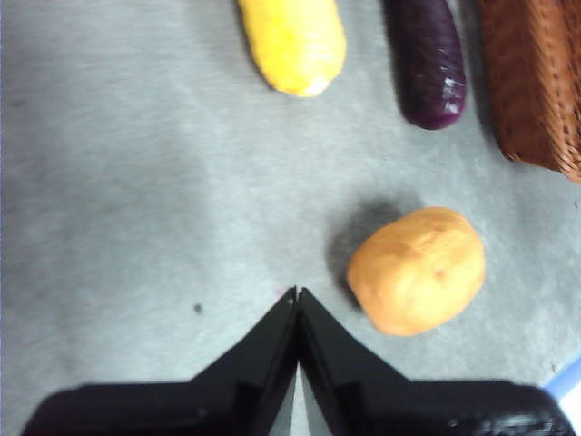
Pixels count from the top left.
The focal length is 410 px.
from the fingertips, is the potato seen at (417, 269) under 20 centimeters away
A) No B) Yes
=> B
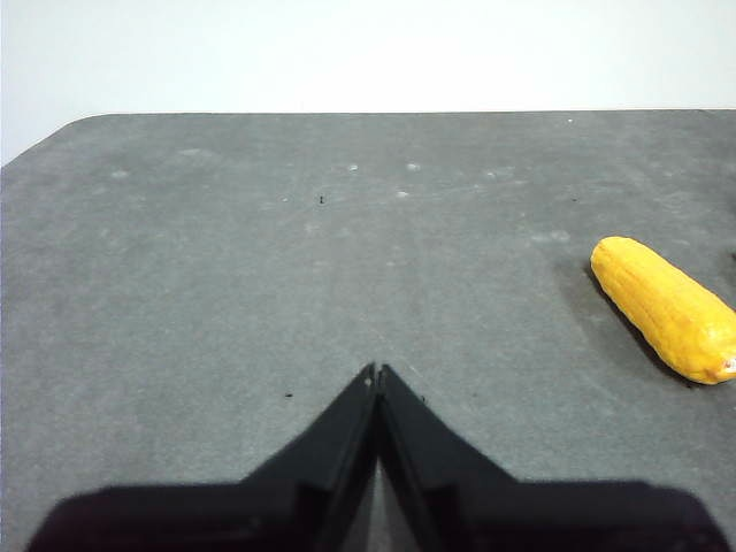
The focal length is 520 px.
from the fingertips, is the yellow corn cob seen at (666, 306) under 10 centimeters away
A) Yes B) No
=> B
